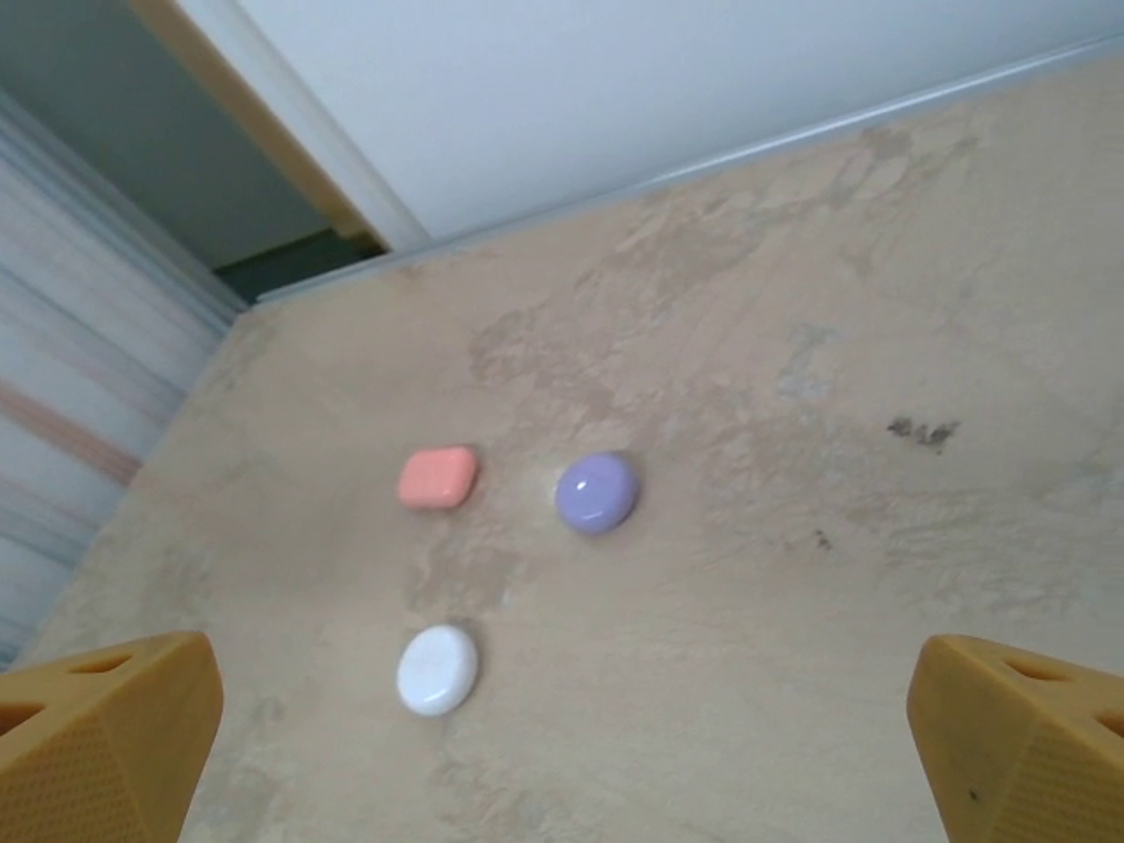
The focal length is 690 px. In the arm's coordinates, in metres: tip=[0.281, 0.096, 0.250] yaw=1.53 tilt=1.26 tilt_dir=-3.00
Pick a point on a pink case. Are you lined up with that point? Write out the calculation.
Pink case: at (439, 475)
Going straight down, the gripper lands: below the picture
Gap right in the picture ≈ -0.216 m
Gap up in the picture ≈ 0.259 m
Picture right, in the arm's axes = (cos(yaw), sin(yaw)) = (cos(1.53), sin(1.53)) = (0.041, 0.999)
Picture up, in the arm's axes = (-sin(yaw), cos(yaw)) = (-0.999, 0.041)
Move = gap right × picture right + gap up × picture up = -0.216 × (0.041, 0.999) + 0.259 × (-0.999, 0.041) = (-0.268, -0.205) m
Target = tip + move = (0.281, 0.096) + (-0.268, -0.205) = (0.013, -0.109) m
Distance to move = √((-0.268)² + (-0.205)²) = 0.337 m
Lined up (within 0.02 m)? 0.337 ≥ 0.02, so no
